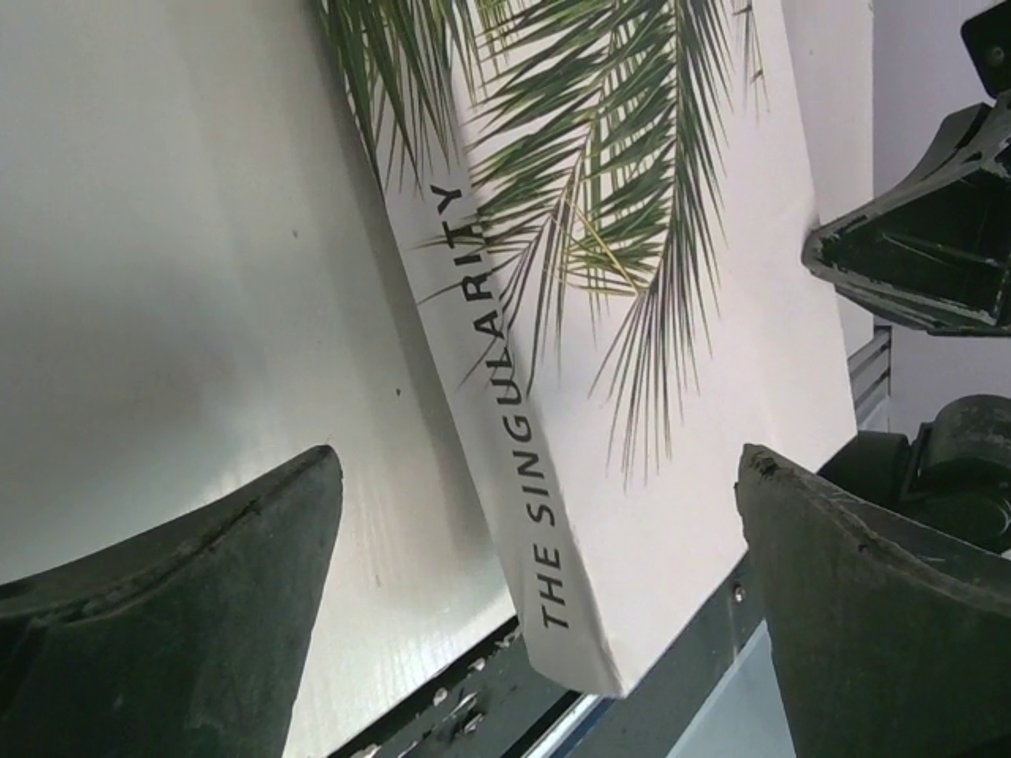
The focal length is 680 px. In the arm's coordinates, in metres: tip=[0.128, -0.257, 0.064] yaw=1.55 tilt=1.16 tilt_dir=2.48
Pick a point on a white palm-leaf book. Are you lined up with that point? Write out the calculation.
White palm-leaf book: at (582, 125)
Where the gripper would land, going straight down: (365, 440)
Offset right in the image ≈ 0.029 m
Offset up in the image ≈ 0.082 m
Image right, in the arm's axes = (cos(yaw), sin(yaw)) = (cos(1.55), sin(1.55)) = (0.021, 1.000)
Image up, in the arm's axes = (-sin(yaw), cos(yaw)) = (-1.000, 0.021)
Move = offset right × image right + offset up × image up = 0.029 × (0.021, 1.000) + 0.082 × (-1.000, 0.021) = (-0.081, 0.031) m
New position = tip + move = (0.128, -0.257) + (-0.081, 0.031) = (0.047, -0.226) m
Length of the move = √((-0.081)² + 0.031²) = 0.087 m
Lined up (within 0.02 m)? 0.087 ≥ 0.02, so no
